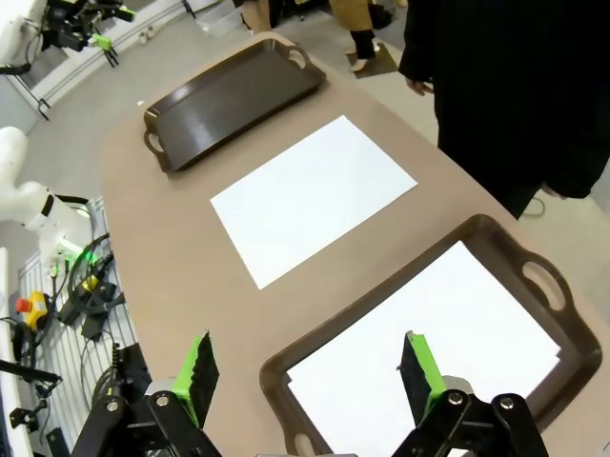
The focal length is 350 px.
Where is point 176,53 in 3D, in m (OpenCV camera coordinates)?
(-1.291, -1.843, 2.913)

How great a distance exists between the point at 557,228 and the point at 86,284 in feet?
5.926

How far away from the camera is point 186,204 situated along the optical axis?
61.7 cm

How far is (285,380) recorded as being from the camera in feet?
1.395

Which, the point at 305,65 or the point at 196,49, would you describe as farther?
the point at 196,49

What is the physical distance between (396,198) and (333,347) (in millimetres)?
246

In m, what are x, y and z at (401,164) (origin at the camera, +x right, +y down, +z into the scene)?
(0.158, -0.124, 0.549)

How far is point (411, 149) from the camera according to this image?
55.9 cm

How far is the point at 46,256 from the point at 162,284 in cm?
50.0

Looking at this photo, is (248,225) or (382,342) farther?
(248,225)

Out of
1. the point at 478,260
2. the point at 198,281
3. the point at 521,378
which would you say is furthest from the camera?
the point at 198,281

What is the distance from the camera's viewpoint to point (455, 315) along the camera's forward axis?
16.37 inches

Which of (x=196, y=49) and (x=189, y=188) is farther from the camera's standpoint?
(x=196, y=49)

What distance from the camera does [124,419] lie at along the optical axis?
8.1 cm

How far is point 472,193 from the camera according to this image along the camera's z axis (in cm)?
49.4

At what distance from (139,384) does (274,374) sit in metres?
0.370

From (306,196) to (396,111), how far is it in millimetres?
1486

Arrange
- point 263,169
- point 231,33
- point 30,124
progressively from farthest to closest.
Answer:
point 30,124 > point 231,33 > point 263,169

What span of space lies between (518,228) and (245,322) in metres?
0.423

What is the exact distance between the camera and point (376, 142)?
1.910 ft

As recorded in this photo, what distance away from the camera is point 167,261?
22.33 inches

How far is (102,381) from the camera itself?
62.5 cm

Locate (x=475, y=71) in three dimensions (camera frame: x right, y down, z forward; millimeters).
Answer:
(302, -301, 517)
